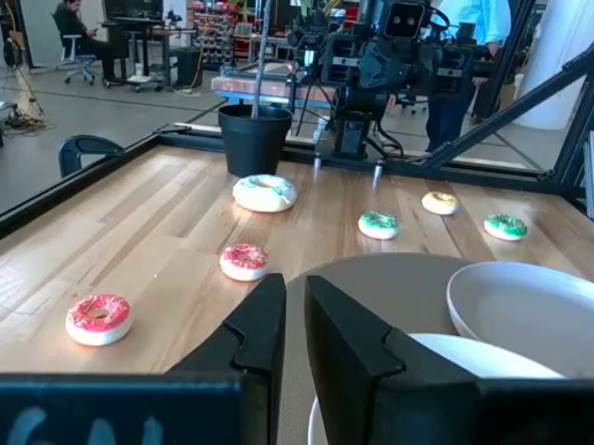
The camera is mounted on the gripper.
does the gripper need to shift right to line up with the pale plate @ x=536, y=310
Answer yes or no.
yes
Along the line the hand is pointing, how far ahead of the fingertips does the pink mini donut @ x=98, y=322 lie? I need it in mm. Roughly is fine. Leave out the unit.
177
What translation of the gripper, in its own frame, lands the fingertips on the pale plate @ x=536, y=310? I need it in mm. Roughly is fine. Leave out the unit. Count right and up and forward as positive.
249, -151, 236
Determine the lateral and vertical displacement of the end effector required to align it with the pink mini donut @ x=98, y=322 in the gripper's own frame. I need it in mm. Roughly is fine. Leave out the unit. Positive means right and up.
-144, -125
